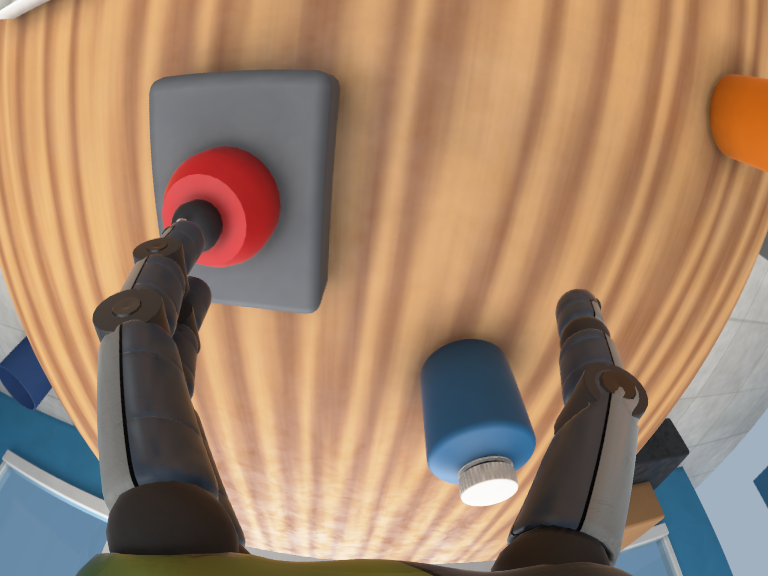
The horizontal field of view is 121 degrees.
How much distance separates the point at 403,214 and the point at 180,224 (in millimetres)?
174

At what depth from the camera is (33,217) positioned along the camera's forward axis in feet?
0.82

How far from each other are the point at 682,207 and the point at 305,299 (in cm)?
33.1

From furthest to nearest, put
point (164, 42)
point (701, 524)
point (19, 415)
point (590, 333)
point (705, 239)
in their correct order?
point (19, 415), point (701, 524), point (705, 239), point (164, 42), point (590, 333)

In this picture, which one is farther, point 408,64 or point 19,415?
point 19,415

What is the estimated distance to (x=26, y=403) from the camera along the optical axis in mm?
1406

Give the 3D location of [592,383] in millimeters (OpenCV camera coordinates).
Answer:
(51, 23, 77)

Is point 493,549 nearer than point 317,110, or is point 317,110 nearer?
point 317,110

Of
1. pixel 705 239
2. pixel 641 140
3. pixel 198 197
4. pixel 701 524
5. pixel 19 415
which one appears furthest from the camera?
pixel 19 415

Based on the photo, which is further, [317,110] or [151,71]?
[151,71]

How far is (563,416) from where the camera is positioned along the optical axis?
0.08 m

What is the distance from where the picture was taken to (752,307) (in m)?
1.31

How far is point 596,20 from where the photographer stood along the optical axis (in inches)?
6.99

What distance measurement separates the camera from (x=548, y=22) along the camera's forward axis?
7.23 inches

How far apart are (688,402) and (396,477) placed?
7.689 feet

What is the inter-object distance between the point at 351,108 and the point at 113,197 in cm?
21.9

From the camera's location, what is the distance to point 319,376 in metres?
0.34

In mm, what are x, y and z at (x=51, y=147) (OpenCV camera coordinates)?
(-310, -131, 218)

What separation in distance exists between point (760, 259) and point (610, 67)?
6.707ft

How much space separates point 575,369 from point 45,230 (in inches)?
17.71

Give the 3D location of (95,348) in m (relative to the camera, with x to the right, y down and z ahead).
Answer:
(-0.347, 0.073, 0.336)

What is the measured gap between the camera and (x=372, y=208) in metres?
0.26

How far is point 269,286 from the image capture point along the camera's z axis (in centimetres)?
23.2
